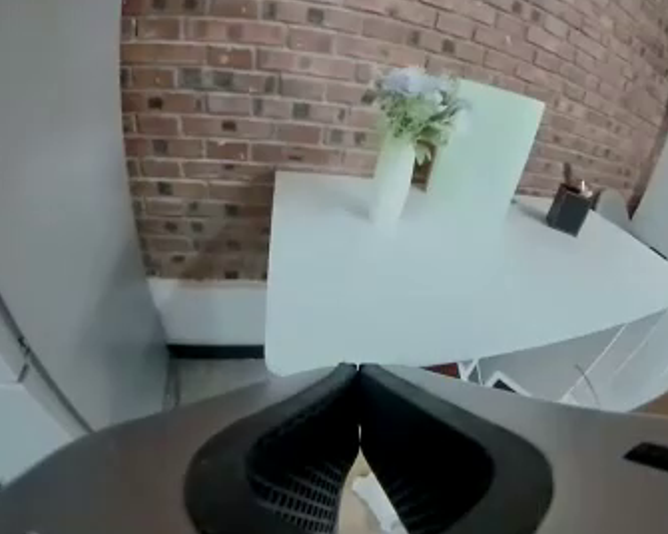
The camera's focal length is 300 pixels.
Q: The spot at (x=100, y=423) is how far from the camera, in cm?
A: 48.8 cm
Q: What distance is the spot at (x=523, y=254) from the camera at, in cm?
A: 60.0 cm
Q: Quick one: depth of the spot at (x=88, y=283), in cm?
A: 49.0 cm
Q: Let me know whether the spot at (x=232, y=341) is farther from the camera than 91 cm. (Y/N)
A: Y
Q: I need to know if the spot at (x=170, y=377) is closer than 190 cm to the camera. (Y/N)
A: Y
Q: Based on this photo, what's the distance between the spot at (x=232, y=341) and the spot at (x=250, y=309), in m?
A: 0.191 m
